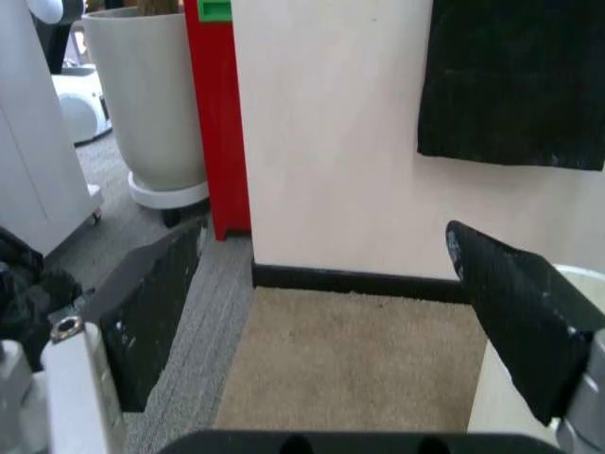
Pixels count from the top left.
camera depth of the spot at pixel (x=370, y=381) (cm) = 64.2
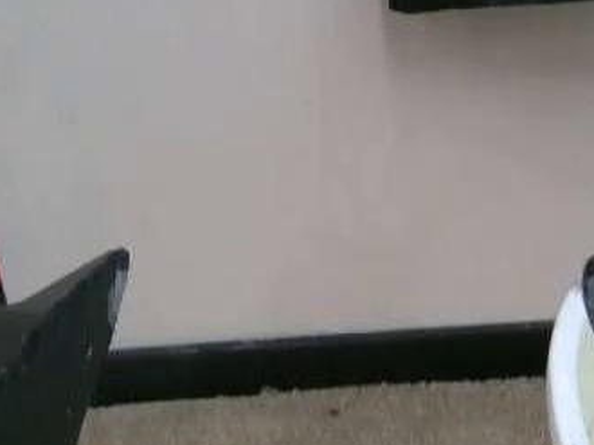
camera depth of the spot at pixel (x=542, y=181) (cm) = 54.5
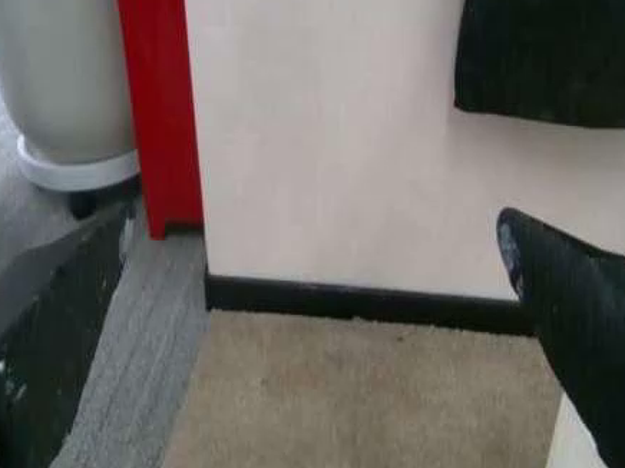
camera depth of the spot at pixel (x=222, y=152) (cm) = 71.5
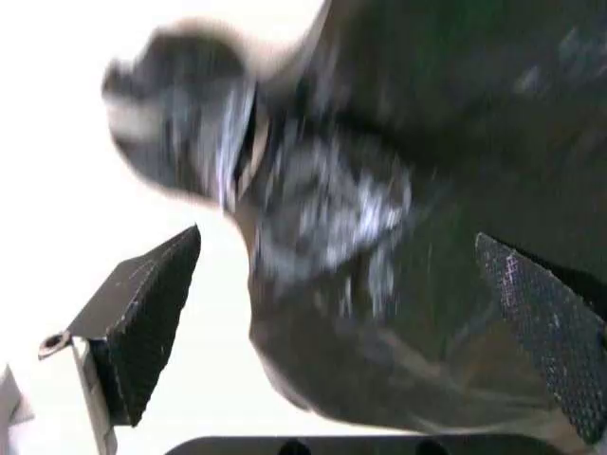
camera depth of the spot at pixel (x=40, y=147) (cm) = 14.9
